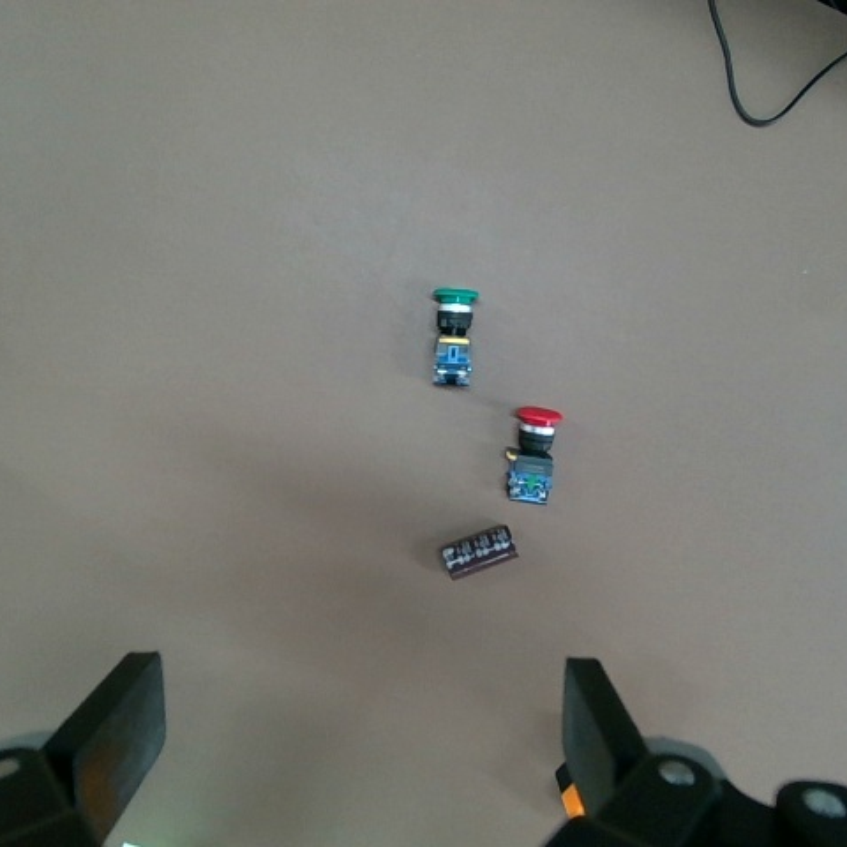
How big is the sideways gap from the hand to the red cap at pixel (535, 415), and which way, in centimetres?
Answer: 11.4 to the right
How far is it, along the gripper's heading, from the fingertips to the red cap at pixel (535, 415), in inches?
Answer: 16.1
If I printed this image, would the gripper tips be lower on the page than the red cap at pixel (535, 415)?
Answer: yes
